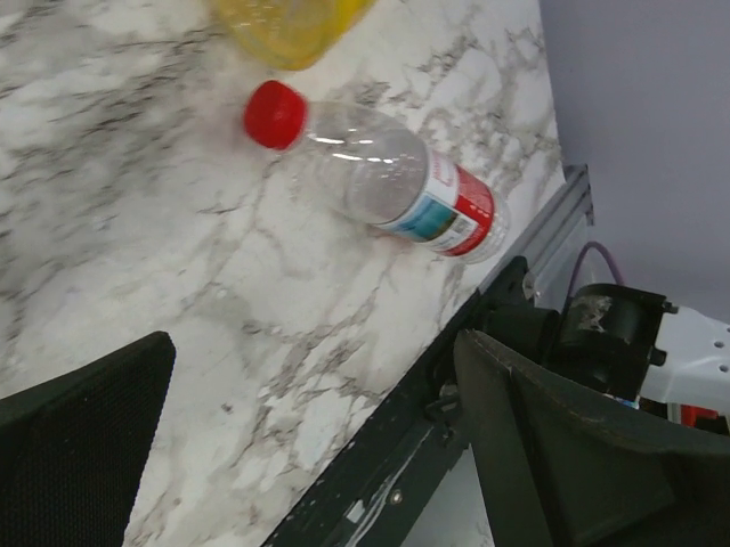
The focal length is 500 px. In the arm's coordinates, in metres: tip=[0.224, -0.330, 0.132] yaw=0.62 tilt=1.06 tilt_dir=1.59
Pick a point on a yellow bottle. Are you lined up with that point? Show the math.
Yellow bottle: pixel (286, 29)
Where the gripper would land if it went straight down: (134, 304)
Error right in the image ~ 0.060 m
Error up in the image ~ 0.132 m
Image right, in the arm's axes = (cos(yaw), sin(yaw)) = (cos(0.62), sin(0.62)) = (0.814, 0.581)
Image up, in the arm's axes = (-sin(yaw), cos(yaw)) = (-0.581, 0.814)
Move = error right * image right + error up * image up = 0.060 * (0.814, 0.581) + 0.132 * (-0.581, 0.814) = (-0.028, 0.142) m
Goal = tip + move = (0.224, -0.330) + (-0.028, 0.142) = (0.196, -0.188) m
Distance to move = sqrt((-0.028)**2 + 0.142**2) = 0.145 m
Lined up (within 0.02 m)? 0.145 >= 0.02, so no
